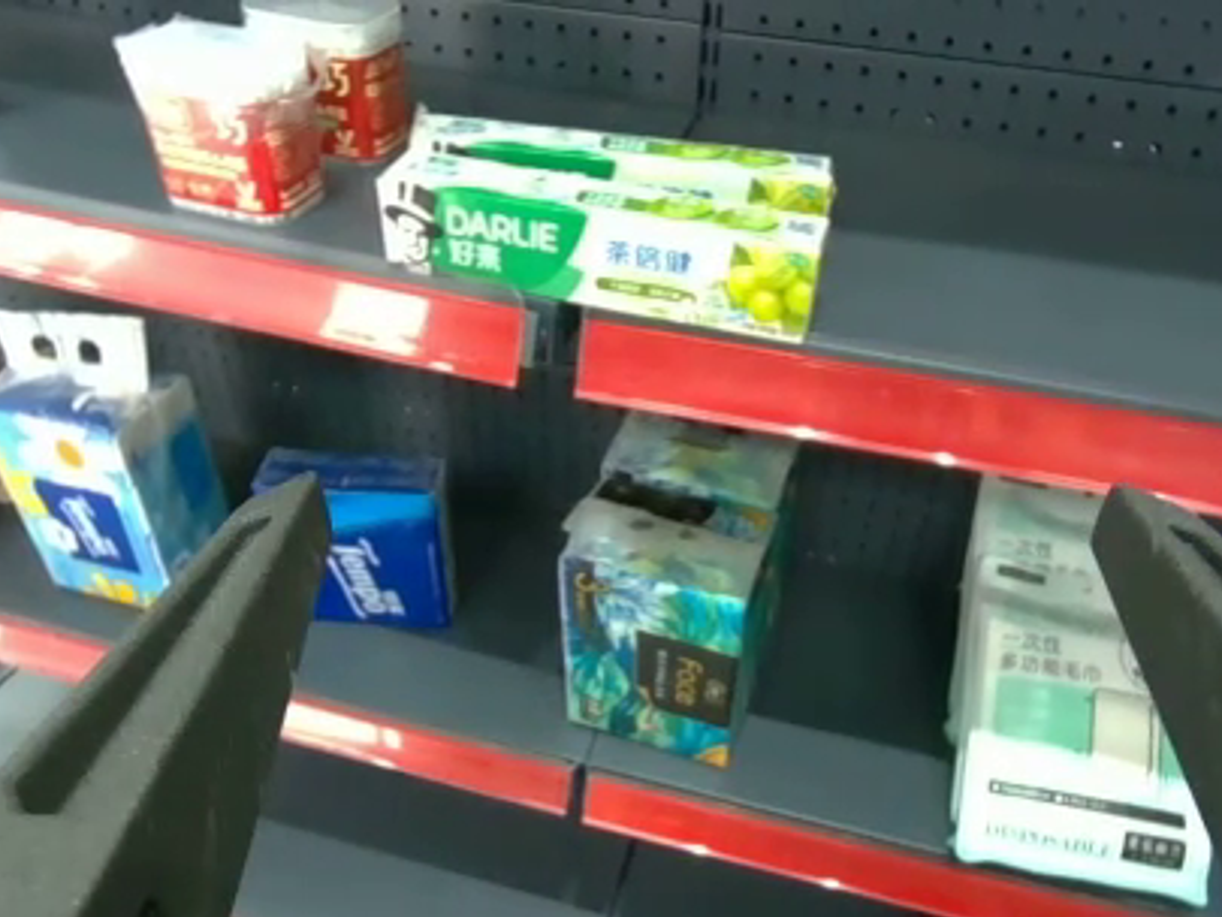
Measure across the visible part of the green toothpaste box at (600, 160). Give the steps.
True size ≈ 21.9 cm
Edges: (413, 140), (830, 186)
Size in the image = √((830 - 413)² + (186 - 140)²) = 420 px
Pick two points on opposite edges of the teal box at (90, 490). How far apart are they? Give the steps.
True size ≈ 16.0 cm
Edges: (20, 512), (210, 453)
Size in the image = √((210 - 20)² + (512 - 453)²) = 199 px
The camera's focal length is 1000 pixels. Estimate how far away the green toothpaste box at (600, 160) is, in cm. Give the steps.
Distance = focal length × true size / size in the image = 1000 × 21.9 / 420 = 52.1 cm
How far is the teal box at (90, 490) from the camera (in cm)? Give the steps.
Distance = focal length × true size / size in the image = 1000 × 16.0 / 199 = 80.4 cm
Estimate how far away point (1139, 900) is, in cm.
69.9
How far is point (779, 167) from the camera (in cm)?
51.3
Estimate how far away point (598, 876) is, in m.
1.097
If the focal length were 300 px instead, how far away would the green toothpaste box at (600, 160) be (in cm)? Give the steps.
Distance = focal length × true size / size in the image = 300 × 21.9 / 420 = 15.6 cm
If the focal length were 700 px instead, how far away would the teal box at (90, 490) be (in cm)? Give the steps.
Distance = focal length × true size / size in the image = 700 × 16.0 / 199 = 56.3 cm
